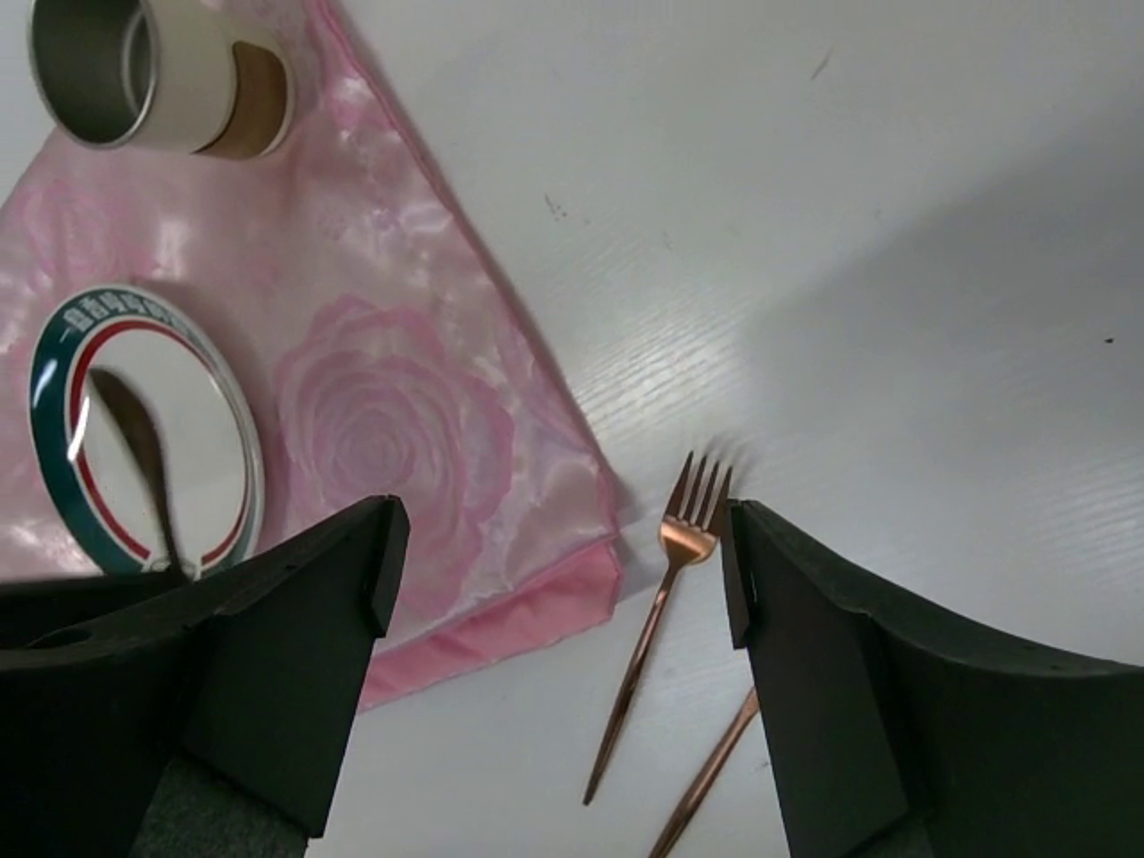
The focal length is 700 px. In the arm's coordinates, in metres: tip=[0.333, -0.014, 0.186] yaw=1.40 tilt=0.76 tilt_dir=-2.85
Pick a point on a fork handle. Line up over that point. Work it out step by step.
Fork handle: pixel (626, 696)
Going straight down, the gripper lands at: (732, 395)
Offset right in the picture ≈ -0.045 m
Offset up in the picture ≈ -0.155 m
Picture right, in the arm's axes = (cos(yaw), sin(yaw)) = (cos(1.40), sin(1.40)) = (0.170, 0.985)
Picture up, in the arm's axes = (-sin(yaw), cos(yaw)) = (-0.985, 0.170)
Move = offset right * picture right + offset up * picture up = -0.045 * (0.170, 0.985) + (-0.155) * (-0.985, 0.170) = (0.145, -0.071) m
Target = tip + move = (0.333, -0.014) + (0.145, -0.071) = (0.478, -0.085) m
Length of the move = sqrt(0.145^2 + (-0.071)^2) = 0.161 m
Lined up before the move (within 0.02 m)? 0.161 >= 0.02, so no
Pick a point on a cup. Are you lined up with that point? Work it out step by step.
Cup: pixel (172, 75)
Going straight down, the gripper lands at: (732, 395)
Offset right in the picture ≈ -0.220 m
Offset up in the picture ≈ 0.132 m
Picture right, in the arm's axes = (cos(yaw), sin(yaw)) = (cos(1.40), sin(1.40)) = (0.170, 0.985)
Picture up, in the arm's axes = (-sin(yaw), cos(yaw)) = (-0.985, 0.170)
Move = offset right * picture right + offset up * picture up = -0.220 * (0.170, 0.985) + 0.132 * (-0.985, 0.170) = (-0.167, -0.194) m
Target = tip + move = (0.333, -0.014) + (-0.167, -0.194) = (0.166, -0.208) m
Length of the move = sqrt((-0.167)^2 + (-0.194)^2) = 0.256 m
Lined up (within 0.02 m)? 0.256 >= 0.02, so no
